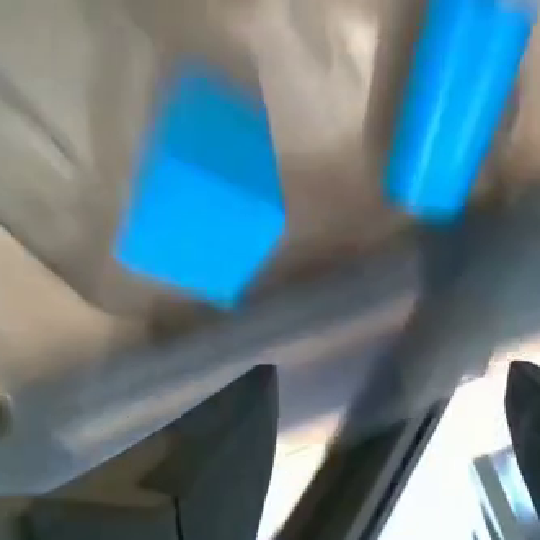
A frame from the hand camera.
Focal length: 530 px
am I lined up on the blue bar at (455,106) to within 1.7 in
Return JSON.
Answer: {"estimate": false}
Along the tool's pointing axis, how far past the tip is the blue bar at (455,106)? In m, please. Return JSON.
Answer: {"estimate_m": 0.079}
